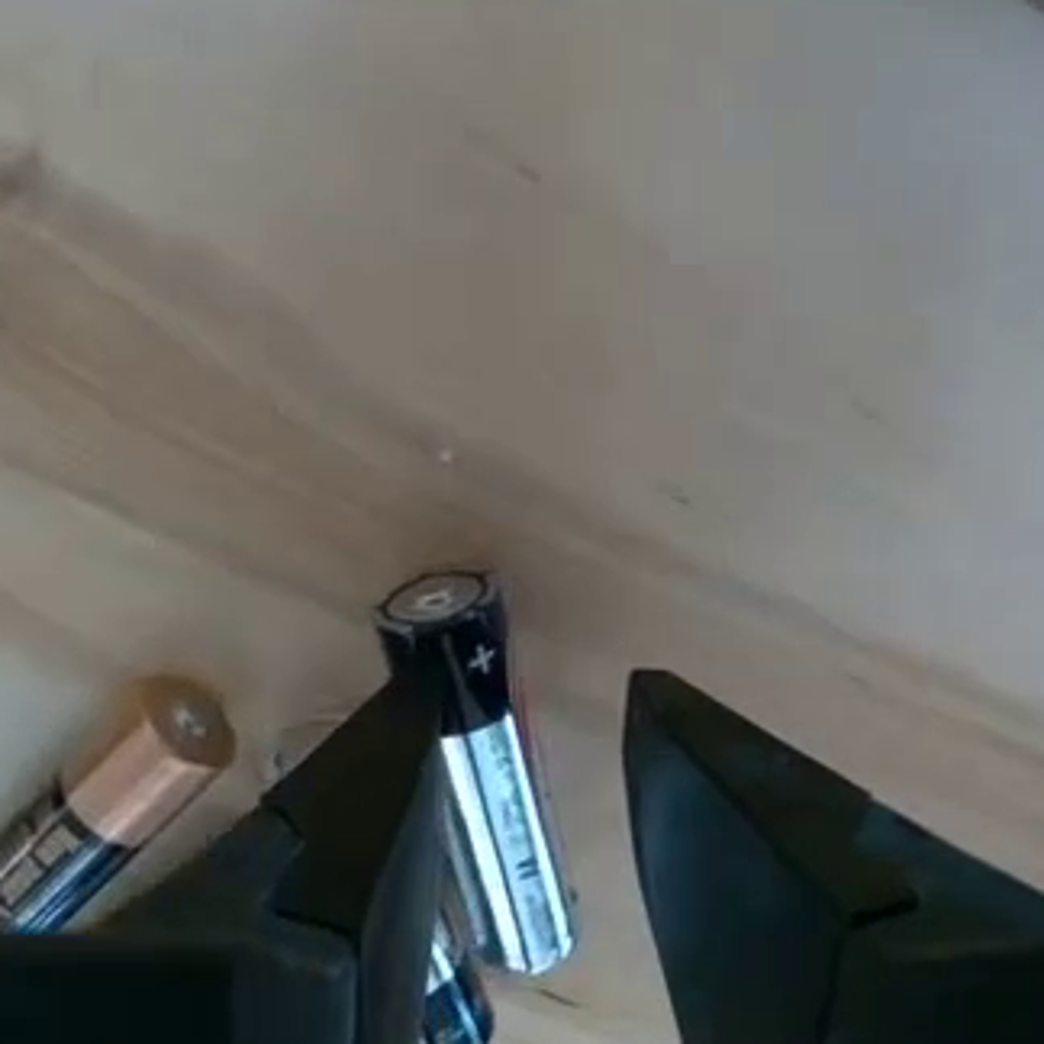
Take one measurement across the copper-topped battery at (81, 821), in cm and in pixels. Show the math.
Actual span ~ 1.2 cm
Endpoints: (50, 792), (127, 864)
Apparent span = sqrt((127 - 50)**2 + (864 - 792)**2) = 105 px
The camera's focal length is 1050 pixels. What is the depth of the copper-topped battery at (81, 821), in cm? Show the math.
Depth = focal length * actual span / apparent span = 1050 * 1.2 / 105 = 12.0 cm
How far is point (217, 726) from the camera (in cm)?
12.5
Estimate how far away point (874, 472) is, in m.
0.12
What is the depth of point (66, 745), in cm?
13.0
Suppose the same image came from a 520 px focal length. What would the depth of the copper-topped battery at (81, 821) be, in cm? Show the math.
Depth = focal length * actual span / apparent span = 520 * 1.2 / 105 = 5.9 cm
